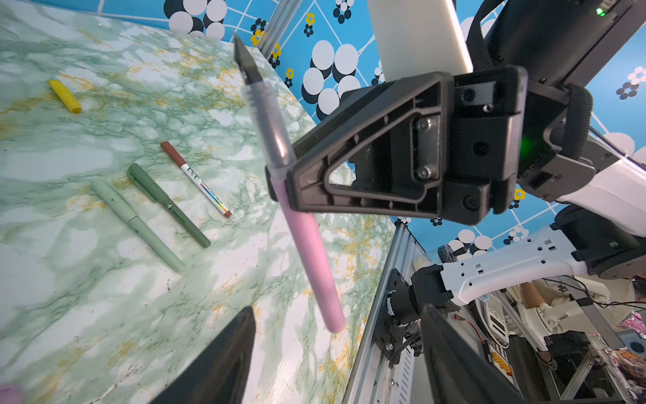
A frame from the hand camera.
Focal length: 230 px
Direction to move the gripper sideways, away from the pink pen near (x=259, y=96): right.
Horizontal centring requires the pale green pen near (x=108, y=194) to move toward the right.
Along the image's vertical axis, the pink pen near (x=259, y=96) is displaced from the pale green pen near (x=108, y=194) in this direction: up.
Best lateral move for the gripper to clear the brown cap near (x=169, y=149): right.
